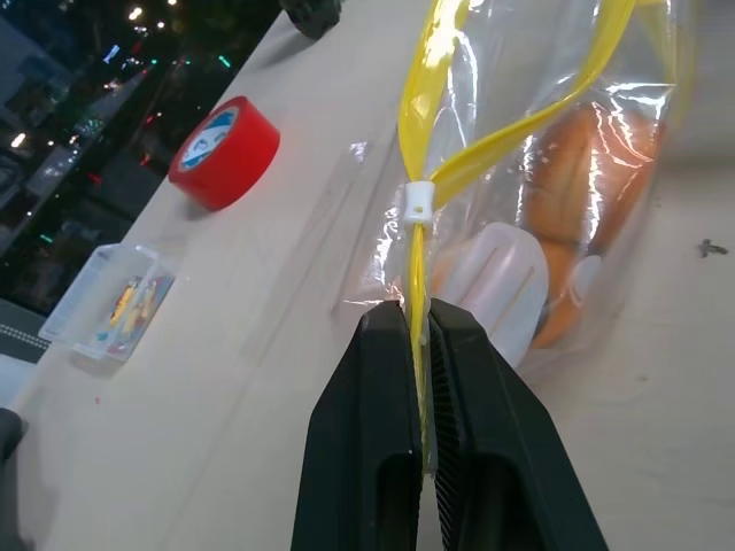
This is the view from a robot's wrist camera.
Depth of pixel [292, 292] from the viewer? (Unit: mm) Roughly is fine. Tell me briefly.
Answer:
Pixel [292, 292] sits 284 millimeters from the camera.
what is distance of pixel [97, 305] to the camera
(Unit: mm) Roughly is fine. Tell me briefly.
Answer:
Looking through the camera, pixel [97, 305] is about 448 millimeters away.
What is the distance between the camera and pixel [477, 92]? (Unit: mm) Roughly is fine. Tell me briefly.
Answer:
Pixel [477, 92] lies at roughly 117 millimeters from the camera.
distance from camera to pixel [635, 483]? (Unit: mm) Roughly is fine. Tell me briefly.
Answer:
The z-distance from the camera to pixel [635, 483] is 131 millimeters.
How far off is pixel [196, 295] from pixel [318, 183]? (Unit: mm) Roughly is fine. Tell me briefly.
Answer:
Going straight from pixel [318, 183] to pixel [196, 295] covers 133 millimeters.
